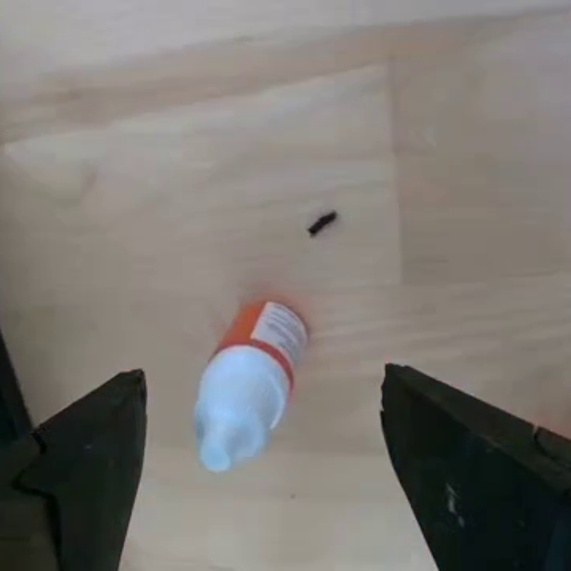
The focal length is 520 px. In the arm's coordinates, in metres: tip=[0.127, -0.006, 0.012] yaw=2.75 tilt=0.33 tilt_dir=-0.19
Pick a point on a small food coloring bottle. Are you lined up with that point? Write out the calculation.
Small food coloring bottle: pixel (246, 386)
Where the gripper would land: (263, 371)
Offset right in the picture ≈ -0.002 m
Offset up in the picture ≈ -0.002 m
Picture right, in the arm's axes = (cos(yaw), sin(yaw)) = (cos(2.75), sin(2.75)) = (-0.924, 0.382)
Picture up, in the arm's axes = (-sin(yaw), cos(yaw)) = (-0.382, -0.924)
Move = offset right × picture right + offset up × picture up = -0.002 × (-0.924, 0.382) + (-0.002) × (-0.382, -0.924) = (0.003, 0.001) m
New position = tip + move = (0.127, -0.006) + (0.003, 0.001) = (0.130, -0.005) m
Length of the move = √(0.003² + 0.001²) = 0.003 m
Lined up (within 0.02 m)? 0.003 < 0.02, so yes
